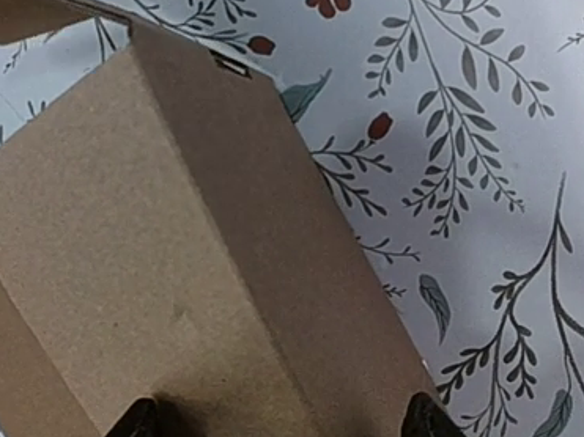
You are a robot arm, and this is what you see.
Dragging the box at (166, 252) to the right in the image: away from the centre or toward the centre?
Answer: Toward the centre.
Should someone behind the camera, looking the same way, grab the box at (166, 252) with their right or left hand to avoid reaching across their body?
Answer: Left.
